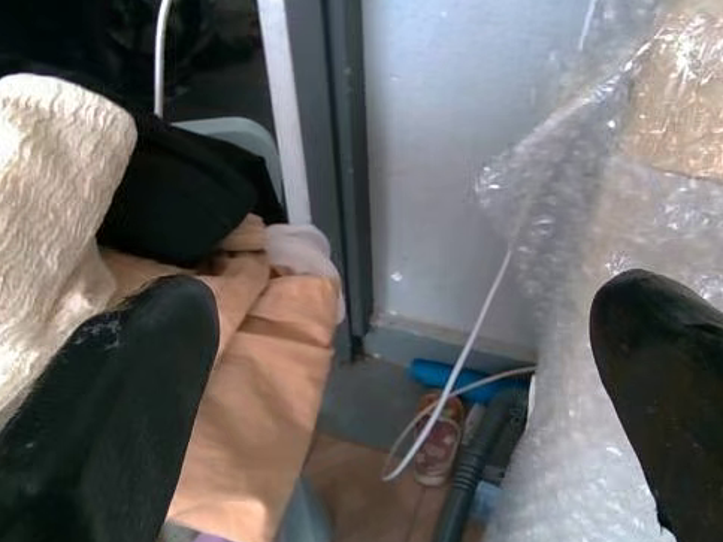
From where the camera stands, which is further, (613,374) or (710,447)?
(613,374)

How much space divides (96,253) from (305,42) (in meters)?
0.59

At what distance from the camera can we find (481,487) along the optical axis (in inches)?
34.20

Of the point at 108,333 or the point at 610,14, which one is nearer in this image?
the point at 108,333

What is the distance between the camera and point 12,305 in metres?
0.21

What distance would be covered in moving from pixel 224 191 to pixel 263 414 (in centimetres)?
11.8

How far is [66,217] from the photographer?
231 millimetres

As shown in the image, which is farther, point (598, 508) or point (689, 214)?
point (598, 508)

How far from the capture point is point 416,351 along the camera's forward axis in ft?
3.27

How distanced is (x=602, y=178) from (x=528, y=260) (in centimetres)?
7.1

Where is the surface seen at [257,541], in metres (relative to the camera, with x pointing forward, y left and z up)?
(0.275, 0.047, -0.122)

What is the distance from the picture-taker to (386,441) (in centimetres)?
94.1

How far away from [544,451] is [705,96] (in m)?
0.16

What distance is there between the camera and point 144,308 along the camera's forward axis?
82 millimetres

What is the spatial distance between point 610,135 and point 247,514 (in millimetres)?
215

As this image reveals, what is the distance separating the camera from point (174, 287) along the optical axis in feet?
0.31

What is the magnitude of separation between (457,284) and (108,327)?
2.855 ft

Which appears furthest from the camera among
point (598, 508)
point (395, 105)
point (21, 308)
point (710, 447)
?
point (395, 105)

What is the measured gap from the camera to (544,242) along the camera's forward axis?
0.24m

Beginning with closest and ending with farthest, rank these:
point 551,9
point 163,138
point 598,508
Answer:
1. point 598,508
2. point 163,138
3. point 551,9

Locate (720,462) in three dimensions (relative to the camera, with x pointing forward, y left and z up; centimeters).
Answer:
(6.9, -4.1, -2.2)

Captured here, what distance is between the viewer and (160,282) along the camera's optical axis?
9.6cm

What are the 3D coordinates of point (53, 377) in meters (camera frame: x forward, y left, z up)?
(0.066, 0.033, -0.011)
